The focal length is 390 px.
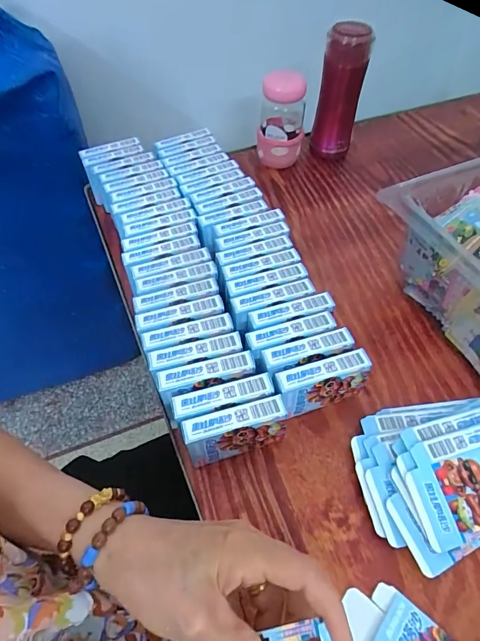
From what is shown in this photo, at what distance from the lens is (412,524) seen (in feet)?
1.088

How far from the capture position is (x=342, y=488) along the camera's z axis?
0.364m

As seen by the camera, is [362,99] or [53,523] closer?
[53,523]

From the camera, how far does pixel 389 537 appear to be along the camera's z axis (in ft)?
1.091

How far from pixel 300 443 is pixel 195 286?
19.9cm

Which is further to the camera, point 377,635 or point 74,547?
point 377,635

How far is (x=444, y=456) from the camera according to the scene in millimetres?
353

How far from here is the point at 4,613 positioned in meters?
0.195

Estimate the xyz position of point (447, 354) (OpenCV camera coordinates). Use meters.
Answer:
(0.239, 0.040, 0.449)

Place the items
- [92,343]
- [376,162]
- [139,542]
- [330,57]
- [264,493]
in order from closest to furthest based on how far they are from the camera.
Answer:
1. [139,542]
2. [264,493]
3. [330,57]
4. [376,162]
5. [92,343]

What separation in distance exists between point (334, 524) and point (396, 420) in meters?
0.119

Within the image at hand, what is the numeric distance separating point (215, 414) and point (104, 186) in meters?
0.376

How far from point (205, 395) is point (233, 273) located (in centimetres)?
15.4

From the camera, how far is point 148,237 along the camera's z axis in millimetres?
478

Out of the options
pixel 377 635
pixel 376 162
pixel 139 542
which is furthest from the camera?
pixel 376 162

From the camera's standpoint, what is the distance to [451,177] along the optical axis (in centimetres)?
44.3

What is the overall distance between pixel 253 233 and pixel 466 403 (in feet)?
0.989

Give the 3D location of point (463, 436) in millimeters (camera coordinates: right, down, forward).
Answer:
(210, 109, 366)

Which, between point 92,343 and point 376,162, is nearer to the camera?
point 376,162

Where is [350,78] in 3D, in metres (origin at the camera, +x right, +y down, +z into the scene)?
(0.163, -0.358, 0.575)

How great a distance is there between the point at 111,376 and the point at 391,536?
0.979 m

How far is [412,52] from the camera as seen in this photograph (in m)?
0.763

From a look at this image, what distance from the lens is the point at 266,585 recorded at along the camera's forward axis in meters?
0.255
